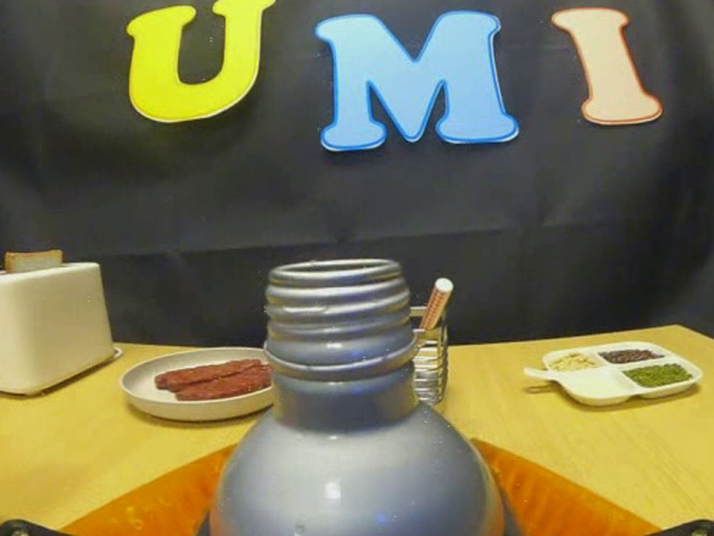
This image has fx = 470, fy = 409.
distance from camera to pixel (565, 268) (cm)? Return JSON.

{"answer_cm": 72.6}

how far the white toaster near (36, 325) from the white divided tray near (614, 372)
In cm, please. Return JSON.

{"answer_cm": 67.5}

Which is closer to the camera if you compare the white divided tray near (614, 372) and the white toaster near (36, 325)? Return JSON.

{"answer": "white divided tray"}

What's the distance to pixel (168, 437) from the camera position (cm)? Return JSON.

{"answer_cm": 37.1}

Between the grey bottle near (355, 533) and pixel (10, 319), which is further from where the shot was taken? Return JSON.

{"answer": "pixel (10, 319)"}

